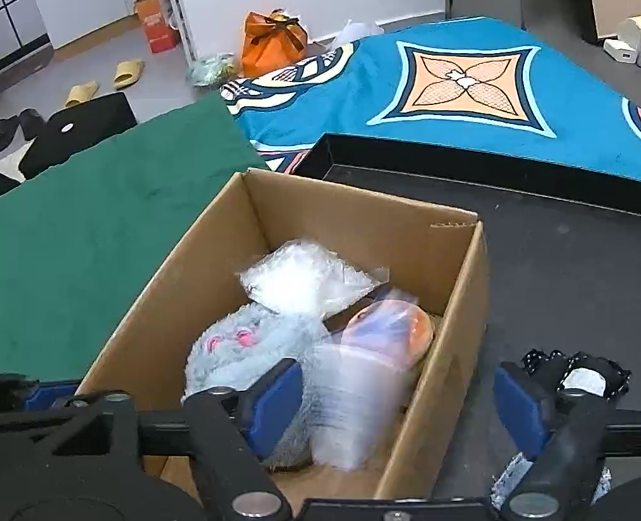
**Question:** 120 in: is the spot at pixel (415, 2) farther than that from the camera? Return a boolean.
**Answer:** False

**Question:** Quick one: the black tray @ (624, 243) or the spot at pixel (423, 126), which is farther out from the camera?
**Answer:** The spot at pixel (423, 126) is further.

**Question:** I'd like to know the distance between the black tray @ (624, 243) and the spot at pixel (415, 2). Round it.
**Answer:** Somewhere around 57 in.

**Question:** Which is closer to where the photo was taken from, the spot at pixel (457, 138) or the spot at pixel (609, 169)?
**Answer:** The spot at pixel (609, 169) is in front.

